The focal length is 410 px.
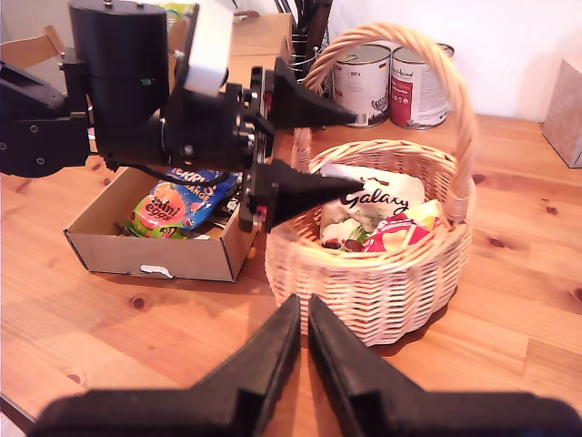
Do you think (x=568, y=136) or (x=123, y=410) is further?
(x=568, y=136)

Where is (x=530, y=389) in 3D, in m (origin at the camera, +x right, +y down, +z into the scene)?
(0.196, 0.141, 0.346)

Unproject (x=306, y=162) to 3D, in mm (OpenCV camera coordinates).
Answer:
(9, -60, 421)

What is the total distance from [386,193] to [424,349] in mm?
162

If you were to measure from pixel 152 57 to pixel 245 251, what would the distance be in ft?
0.889

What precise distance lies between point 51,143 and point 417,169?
351 mm

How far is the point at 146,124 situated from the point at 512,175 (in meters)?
0.510

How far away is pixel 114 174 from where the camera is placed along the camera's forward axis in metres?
0.699

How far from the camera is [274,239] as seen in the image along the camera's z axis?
348mm

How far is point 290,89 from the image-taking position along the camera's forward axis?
347 mm

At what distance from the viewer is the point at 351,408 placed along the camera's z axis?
0.071 meters

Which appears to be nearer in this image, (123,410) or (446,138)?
(123,410)

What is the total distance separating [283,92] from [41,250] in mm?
416

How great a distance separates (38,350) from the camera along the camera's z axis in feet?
1.397

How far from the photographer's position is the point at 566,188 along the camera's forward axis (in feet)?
1.826

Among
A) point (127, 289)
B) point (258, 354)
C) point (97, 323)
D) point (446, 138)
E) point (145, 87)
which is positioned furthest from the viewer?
point (446, 138)

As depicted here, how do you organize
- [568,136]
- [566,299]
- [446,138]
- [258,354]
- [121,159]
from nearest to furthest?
1. [258,354]
2. [121,159]
3. [566,299]
4. [568,136]
5. [446,138]

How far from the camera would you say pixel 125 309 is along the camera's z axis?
458 mm

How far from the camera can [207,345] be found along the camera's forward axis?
1.352 ft

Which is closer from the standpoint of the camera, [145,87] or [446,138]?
[145,87]

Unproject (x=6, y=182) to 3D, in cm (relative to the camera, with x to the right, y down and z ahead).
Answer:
(-50.4, -6.7, 71.6)

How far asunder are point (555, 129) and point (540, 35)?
150mm

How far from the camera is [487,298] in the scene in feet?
1.391
